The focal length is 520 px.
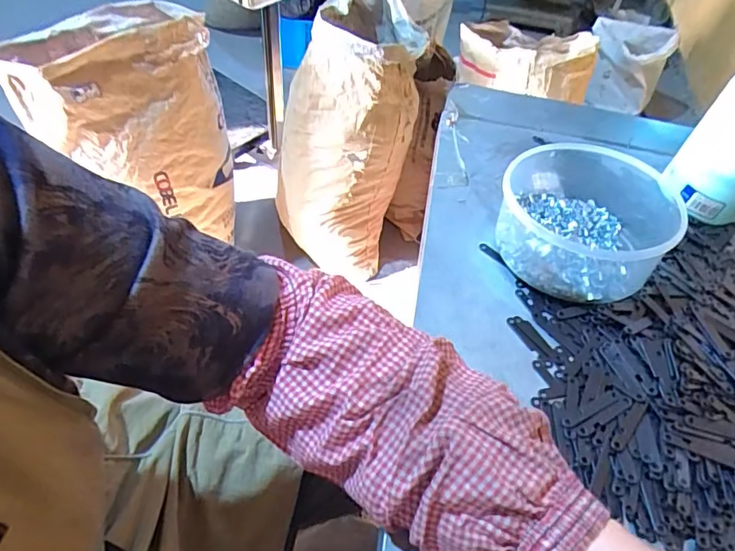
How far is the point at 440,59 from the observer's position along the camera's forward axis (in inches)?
53.72

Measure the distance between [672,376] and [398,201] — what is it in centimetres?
132.0

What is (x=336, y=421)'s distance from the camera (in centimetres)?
30.9

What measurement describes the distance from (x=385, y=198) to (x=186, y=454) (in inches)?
40.27

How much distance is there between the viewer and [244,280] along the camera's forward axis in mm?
312

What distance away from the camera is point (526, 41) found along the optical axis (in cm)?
142.5

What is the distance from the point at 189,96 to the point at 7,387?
0.950 meters

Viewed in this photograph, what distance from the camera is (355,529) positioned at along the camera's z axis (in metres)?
0.628

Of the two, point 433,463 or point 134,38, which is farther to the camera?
point 134,38

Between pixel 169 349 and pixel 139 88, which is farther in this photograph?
pixel 139 88

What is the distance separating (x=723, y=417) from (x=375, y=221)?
109.9 centimetres

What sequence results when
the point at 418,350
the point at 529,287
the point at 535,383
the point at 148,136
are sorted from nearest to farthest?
the point at 418,350 → the point at 535,383 → the point at 529,287 → the point at 148,136

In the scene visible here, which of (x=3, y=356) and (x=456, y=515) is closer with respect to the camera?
(x=3, y=356)

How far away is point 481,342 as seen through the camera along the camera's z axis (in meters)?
0.425

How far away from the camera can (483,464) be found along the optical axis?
27.0 centimetres

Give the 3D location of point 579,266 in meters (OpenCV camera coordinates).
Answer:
(0.185, -0.008, 0.453)

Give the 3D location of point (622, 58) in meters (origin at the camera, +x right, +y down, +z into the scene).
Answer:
(0.955, -0.812, 1.941)

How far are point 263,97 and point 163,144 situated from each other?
763mm

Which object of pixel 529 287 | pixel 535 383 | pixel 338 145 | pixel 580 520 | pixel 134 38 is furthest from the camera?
pixel 338 145

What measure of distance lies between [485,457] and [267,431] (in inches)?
5.98

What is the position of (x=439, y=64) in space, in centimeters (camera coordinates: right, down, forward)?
(19.2, -56.1, 138.1)

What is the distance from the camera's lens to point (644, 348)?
0.417 meters

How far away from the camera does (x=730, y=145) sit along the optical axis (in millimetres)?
490
